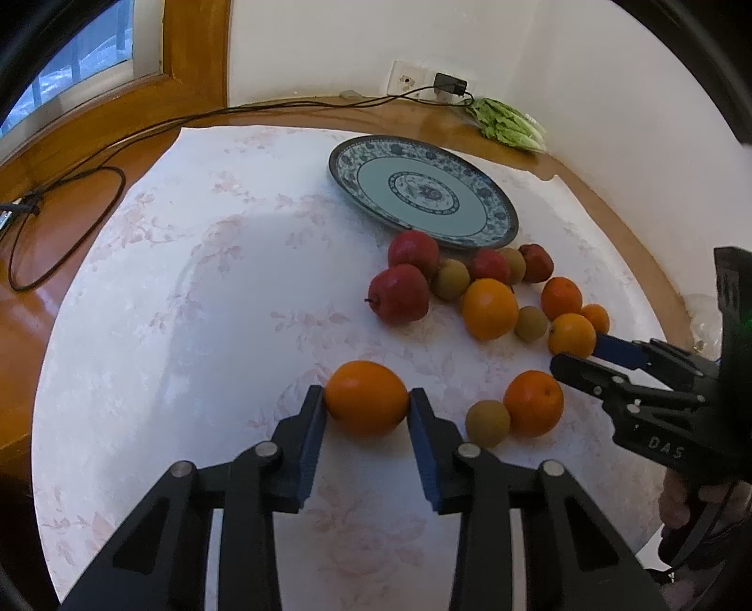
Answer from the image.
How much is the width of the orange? My estimate is 33 millimeters.
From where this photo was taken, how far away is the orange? Around 107 millimeters.
